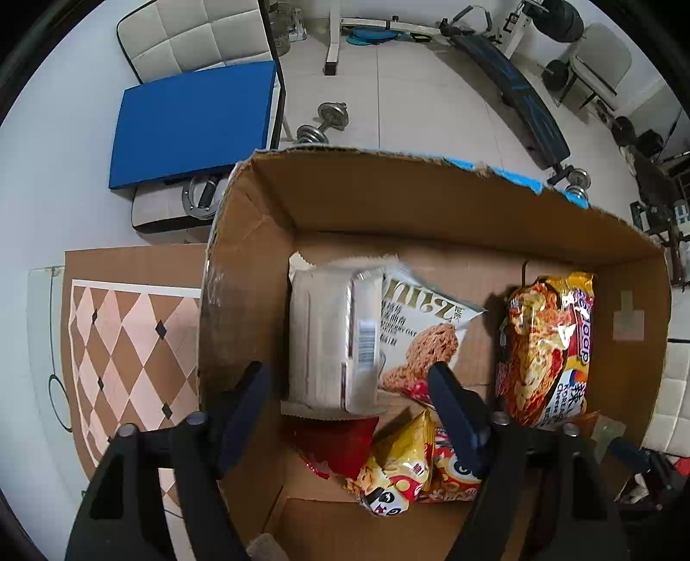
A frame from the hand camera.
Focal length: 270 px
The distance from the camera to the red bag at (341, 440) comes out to 16.0 centimetres.
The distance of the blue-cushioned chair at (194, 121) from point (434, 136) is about 97.2 centimetres.
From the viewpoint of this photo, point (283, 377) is 18.0 centimetres away.
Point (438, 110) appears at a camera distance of 99.7 centimetres.
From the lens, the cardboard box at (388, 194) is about 12.7 centimetres away.
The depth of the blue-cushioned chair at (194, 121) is 43.0 centimetres.
